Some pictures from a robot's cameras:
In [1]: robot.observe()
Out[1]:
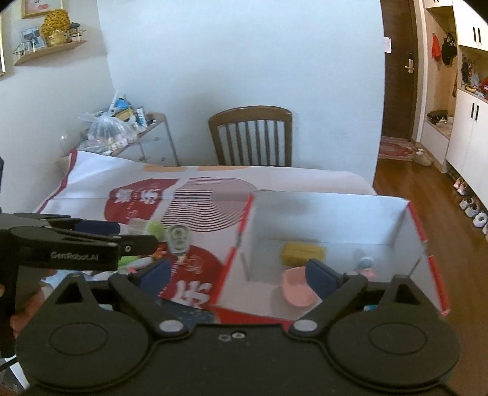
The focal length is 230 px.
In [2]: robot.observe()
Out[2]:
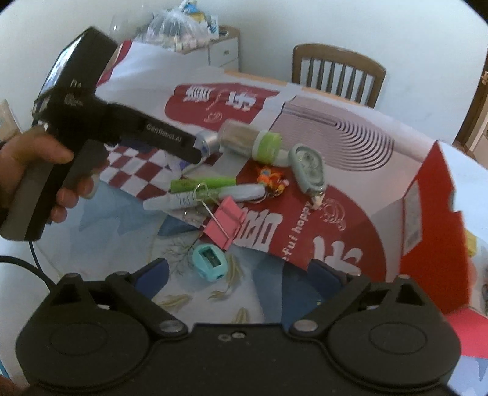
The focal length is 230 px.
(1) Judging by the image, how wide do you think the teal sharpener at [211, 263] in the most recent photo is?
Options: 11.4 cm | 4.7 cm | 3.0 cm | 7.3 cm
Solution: 3.0 cm
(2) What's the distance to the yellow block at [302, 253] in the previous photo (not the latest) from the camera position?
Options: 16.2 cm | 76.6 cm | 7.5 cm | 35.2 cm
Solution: 35.2 cm
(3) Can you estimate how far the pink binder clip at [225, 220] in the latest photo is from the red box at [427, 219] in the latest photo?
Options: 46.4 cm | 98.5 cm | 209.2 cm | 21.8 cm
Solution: 21.8 cm
